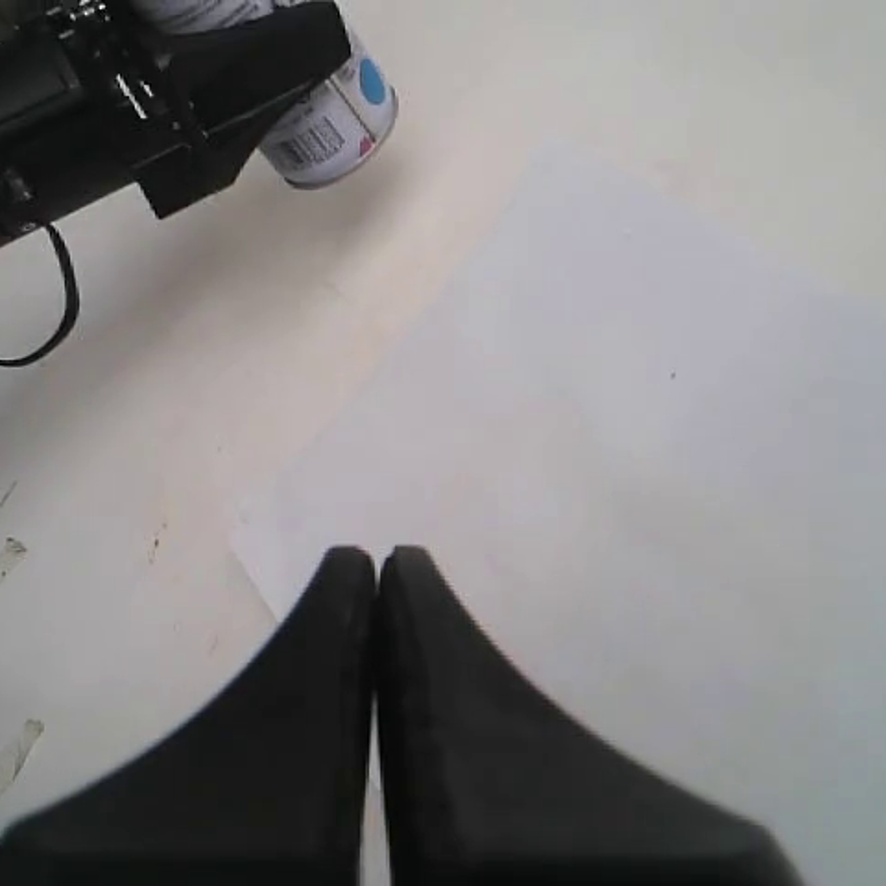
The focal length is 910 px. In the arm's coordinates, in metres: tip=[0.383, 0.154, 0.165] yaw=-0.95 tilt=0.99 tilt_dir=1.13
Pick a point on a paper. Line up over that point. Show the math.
Paper: pixel (667, 456)
Where the gripper would land: (763, 777)
Error right in the picture ≈ -0.014 m
Error up in the picture ≈ 0.104 m
Picture right, in the arm's axes = (cos(yaw), sin(yaw)) = (cos(-0.95), sin(-0.95)) = (0.582, -0.813)
Picture up, in the arm's axes = (-sin(yaw), cos(yaw)) = (0.813, 0.582)
Move = error right × picture right + error up × picture up = -0.014 × (0.582, -0.813) + 0.104 × (0.813, 0.582) = (0.076, 0.072) m
Goal = tip + move = (0.383, 0.154) + (0.076, 0.072) = (0.459, 0.226) m
Distance to move = √(0.076² + 0.072²) = 0.105 m
Lined up already (within 0.02 m)? 0.105 ≥ 0.02, so no
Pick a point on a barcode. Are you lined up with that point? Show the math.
Barcode: pixel (318, 143)
Where the gripper would land: (763, 777)
Error right in the picture ≈ -0.121 m
Error up in the picture ≈ 0.252 m
Picture right, in the arm's axes = (cos(yaw), sin(yaw)) = (cos(-0.95), sin(-0.95)) = (0.582, -0.813)
Picture up, in the arm's axes = (-sin(yaw), cos(yaw)) = (0.813, 0.582)
Move = error right × picture right + error up × picture up = -0.121 × (0.582, -0.813) + 0.252 × (0.813, 0.582) = (0.134, 0.245) m
Goal = tip + move = (0.383, 0.154) + (0.134, 0.245) = (0.517, 0.399) m
Distance to move = √(0.134² + 0.245²) = 0.279 m
Lined up (within 0.02 m)? 0.279 ≥ 0.02, so no
